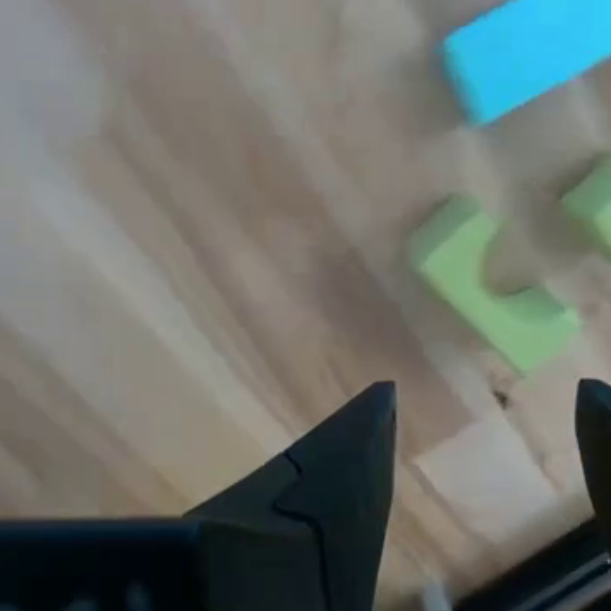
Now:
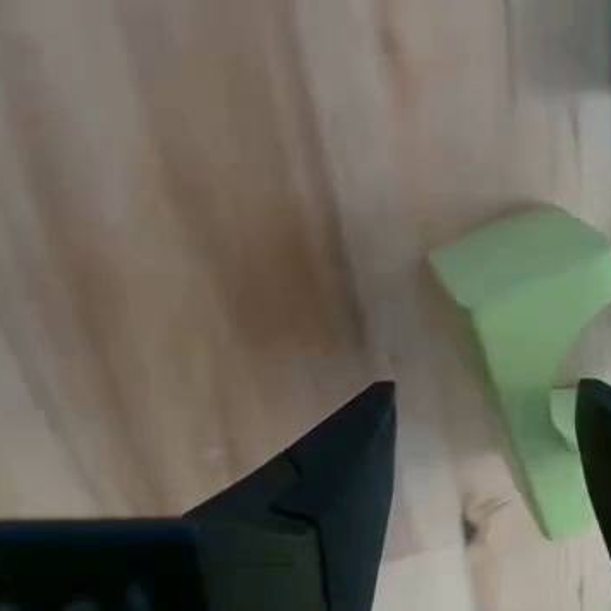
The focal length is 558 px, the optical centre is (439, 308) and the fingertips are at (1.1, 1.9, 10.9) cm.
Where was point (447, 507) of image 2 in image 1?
[479, 386]
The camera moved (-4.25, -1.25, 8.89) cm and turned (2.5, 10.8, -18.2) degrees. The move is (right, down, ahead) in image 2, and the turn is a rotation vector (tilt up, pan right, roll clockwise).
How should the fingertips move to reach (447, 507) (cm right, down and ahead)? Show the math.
Match in image 1: (479, 386)
Lens distortion: small
Corrected for the turn = (479, 386) rotated by (-2.5, -10.8, 18.2) degrees = (344, 403)
Disparity in y = 403 - 507 = -104 px
Pixels from centre = 403 - 308 = 95 px
Depth = (focal length · move down - pixels from centre · move ahead) / disparity = (558 · (-1.25) - 95 · 8.89) / (-104) = (-697.5 - 844.55) / (-104) = -1542.05 / (-104) = 14.8 cm
Right of the camera = (x - centre x) · depth / focal length = (447 - 439) · 14.8 / 558 = 0.2 cm
Down from the camera = (y - centre y) · depth / focal length = (507 - 308) · 14.8 / 558 = 5.3 cm
From the fingertips = (right, down, depth) - fingertips = (0.2, 5.3, 14.8) - (1.1, 1.9, 10.9) = (-0.9, 3.4, 3.9) cm
Between the fingers? no
